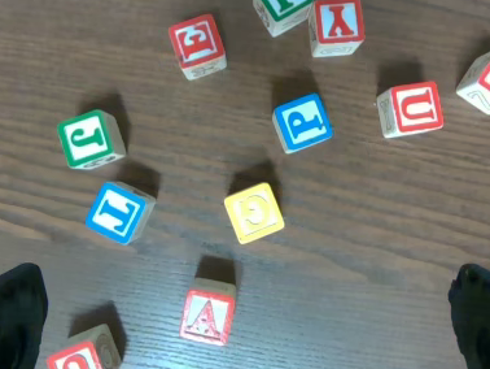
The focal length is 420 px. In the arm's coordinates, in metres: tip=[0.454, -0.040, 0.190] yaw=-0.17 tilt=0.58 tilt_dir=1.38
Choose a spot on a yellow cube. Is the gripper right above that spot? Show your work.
Yellow cube: at (250, 204)
Going straight down, the gripper lands at: (238, 226)
Gap right in the picture ≈ 0.008 m
Gap up in the picture ≈ 0.014 m
Picture right, in the arm's axes = (cos(yaw), sin(yaw)) = (cos(-0.17), sin(-0.17)) = (0.986, -0.169)
Picture up, in the arm's axes = (-sin(yaw), cos(yaw)) = (0.169, 0.986)
Move = gap right × picture right + gap up × picture up = 0.008 × (0.986, -0.169) + 0.014 × (0.169, 0.986) = (0.010, 0.012) m
Target = tip + move = (0.454, -0.040) + (0.010, 0.012) = (0.464, -0.028) m
Distance to move = √(0.010² + 0.012²) = 0.016 m
Lined up (within 0.02 m)? 0.016 < 0.02, so yes
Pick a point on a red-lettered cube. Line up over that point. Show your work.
Red-lettered cube: at (193, 34)
Going straight down, the gripper lands at: (238, 226)
Gap right in the picture ≈ -0.030 m
Gap up in the picture ≈ 0.122 m
Picture right, in the arm's axes = (cos(yaw), sin(yaw)) = (cos(-0.17), sin(-0.17)) = (0.986, -0.169)
Picture up, in the arm's axes = (-sin(yaw), cos(yaw)) = (0.169, 0.986)
Move = gap right × picture right + gap up × picture up = -0.030 × (0.986, -0.169) + 0.122 × (0.169, 0.986) = (-0.009, 0.125) m
Target = tip + move = (0.454, -0.040) + (-0.009, 0.125) = (0.445, 0.085) m
Distance to move = √((-0.009)² + 0.125²) = 0.125 m
Already lined up (within 0.02 m)? 0.125 ≥ 0.02, so no
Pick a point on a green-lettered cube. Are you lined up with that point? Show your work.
Green-lettered cube: at (90, 131)
Going straight down, the gripper lands at: (238, 226)
Gap right in the picture ≈ -0.094 m
Gap up in the picture ≈ 0.058 m
Picture right, in the arm's axes = (cos(yaw), sin(yaw)) = (cos(-0.17), sin(-0.17)) = (0.986, -0.169)
Picture up, in the arm's axes = (-sin(yaw), cos(yaw)) = (0.169, 0.986)
Move = gap right × picture right + gap up × picture up = -0.094 × (0.986, -0.169) + 0.058 × (0.169, 0.986) = (-0.083, 0.073) m
Target = tip + move = (0.454, -0.040) + (-0.083, 0.073) = (0.371, 0.033) m
Distance to move = √((-0.083)² + 0.073²) = 0.111 m
Lined up (within 0.02 m)? 0.111 ≥ 0.02, so no
